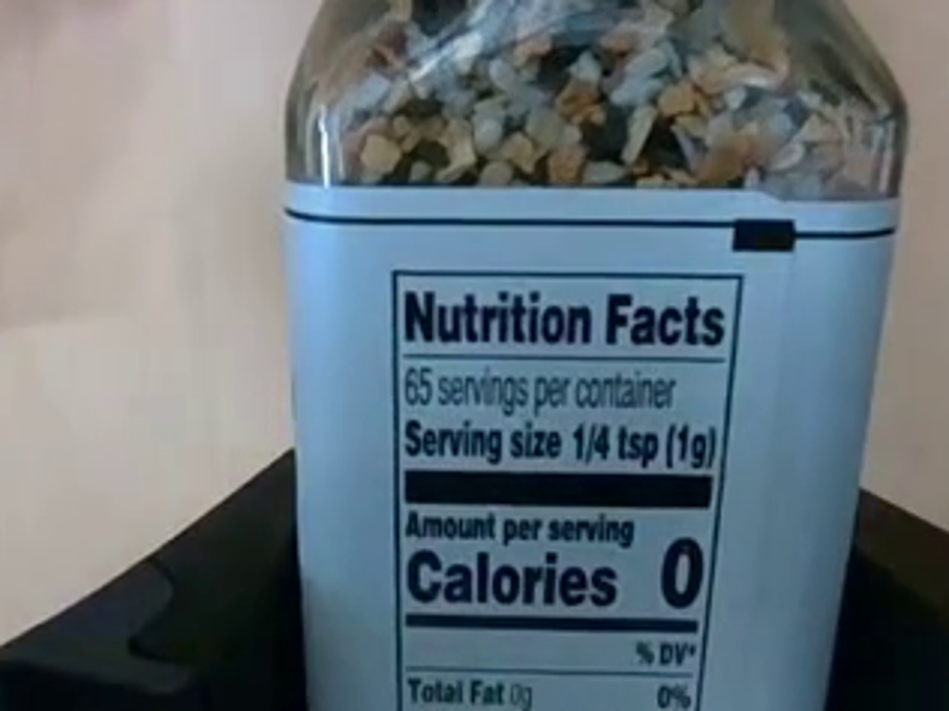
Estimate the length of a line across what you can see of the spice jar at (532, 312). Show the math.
True span: about 4.1 cm
Edge pixels: (292, 312), (881, 312)
Span in pixels = 881 - 292 = 589 px
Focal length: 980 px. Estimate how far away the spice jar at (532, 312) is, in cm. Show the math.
Distance from the camera = focal length * true span / span in pixels = 980 * 4.1 / 589 = 6.8 cm
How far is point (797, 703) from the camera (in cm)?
7.4
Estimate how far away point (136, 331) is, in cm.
18.5
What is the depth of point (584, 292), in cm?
6.5
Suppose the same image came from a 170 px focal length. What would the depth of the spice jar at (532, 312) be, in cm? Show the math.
Distance from the camera = focal length * true span / span in pixels = 170 * 4.1 / 589 = 1.2 cm
